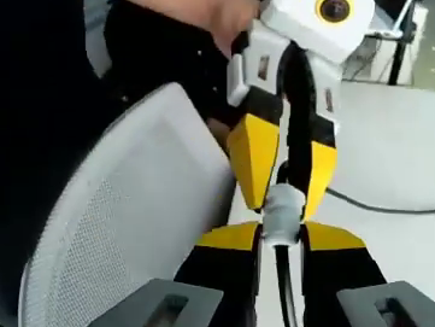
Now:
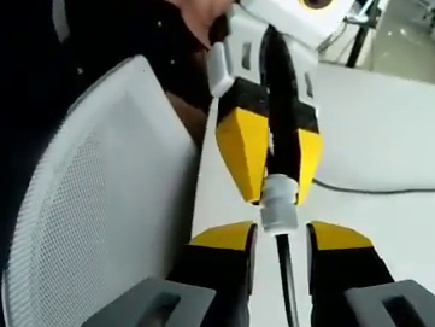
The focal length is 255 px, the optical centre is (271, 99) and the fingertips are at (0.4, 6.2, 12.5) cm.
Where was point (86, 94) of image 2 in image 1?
[122, 117]
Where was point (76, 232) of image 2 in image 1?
[104, 240]
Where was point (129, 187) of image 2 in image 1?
[162, 203]
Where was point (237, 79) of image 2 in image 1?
[252, 87]
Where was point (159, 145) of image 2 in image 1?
[195, 166]
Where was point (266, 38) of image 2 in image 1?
[287, 53]
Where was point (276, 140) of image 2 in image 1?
[291, 153]
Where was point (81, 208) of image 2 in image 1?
[112, 218]
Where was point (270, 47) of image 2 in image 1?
[291, 62]
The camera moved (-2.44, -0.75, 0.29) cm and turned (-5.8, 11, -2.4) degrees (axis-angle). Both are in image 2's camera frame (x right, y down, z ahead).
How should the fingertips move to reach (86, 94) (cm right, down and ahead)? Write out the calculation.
Match in image 1: (122, 117)
Lens distortion: too large to triangulate
Depth by eye ≈ 22.6 cm
Right of the camera ≈ -20.3 cm
Down from the camera ≈ -0.5 cm
From the fingertips = (right, down, depth) - fingertips = (-20.3, -0.5, 22.6) - (0.4, 6.2, 12.5) = (-20.7, -6.7, 10.1) cm
If I closed now, would that point be between the fingertips? no
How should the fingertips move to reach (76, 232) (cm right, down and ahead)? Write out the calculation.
Match in image 1: (104, 240)
Lens distortion: too large to triangulate
Depth by eye ≈ 17.1 cm
Right of the camera ≈ -19.3 cm
Down from the camera ≈ 13.2 cm
From the fingertips = (right, down, depth) - fingertips = (-19.3, 13.2, 17.1) - (0.4, 6.2, 12.5) = (-19.7, 7.0, 4.6) cm
If I closed now, would that point be between the fingertips? no
